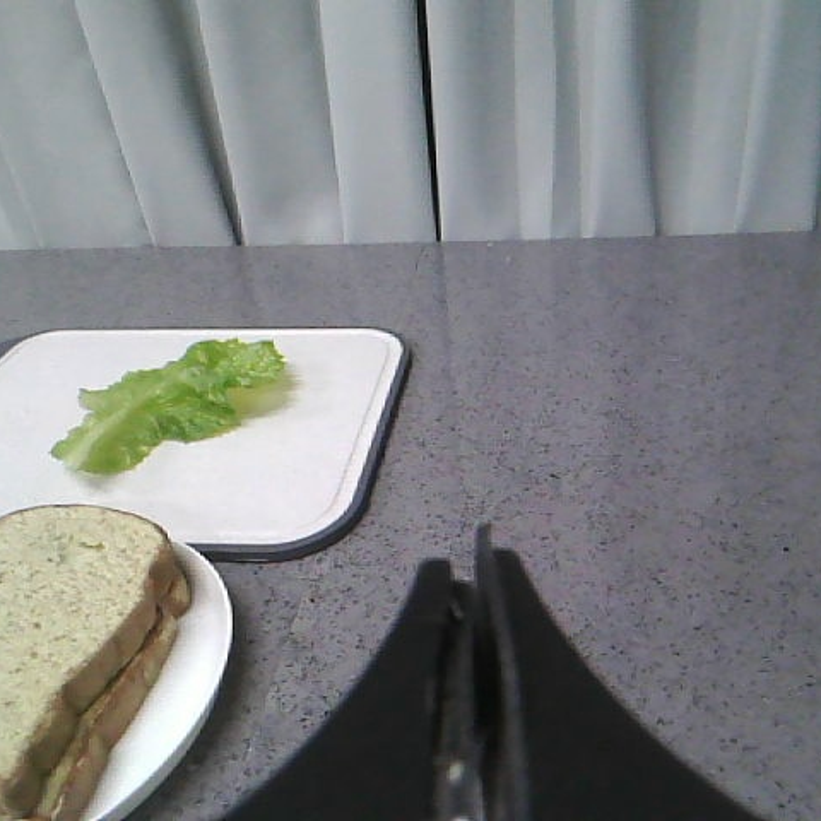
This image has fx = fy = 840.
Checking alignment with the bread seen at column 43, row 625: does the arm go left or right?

left

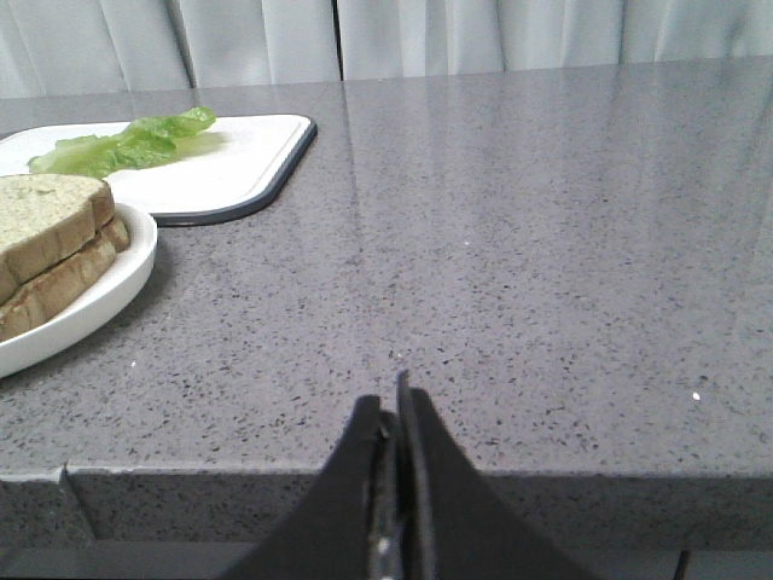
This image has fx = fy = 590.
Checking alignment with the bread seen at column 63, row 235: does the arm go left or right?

left

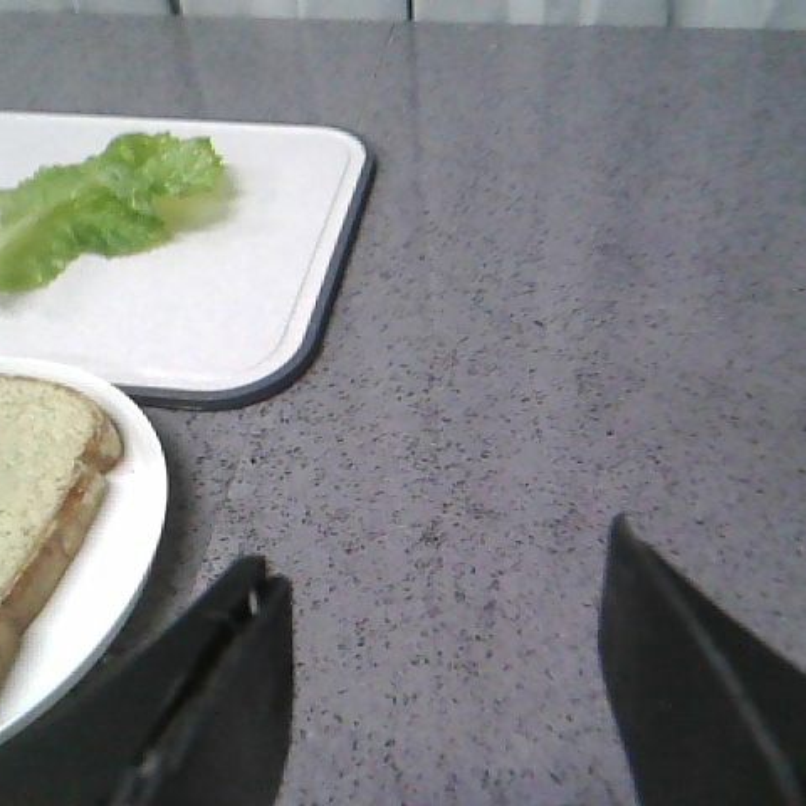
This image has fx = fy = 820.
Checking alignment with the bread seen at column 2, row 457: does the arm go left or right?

left

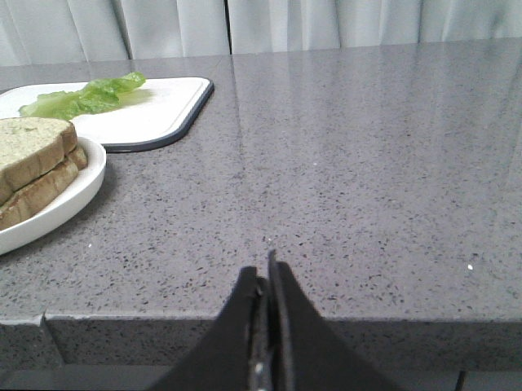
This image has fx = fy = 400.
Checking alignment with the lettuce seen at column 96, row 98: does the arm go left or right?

left

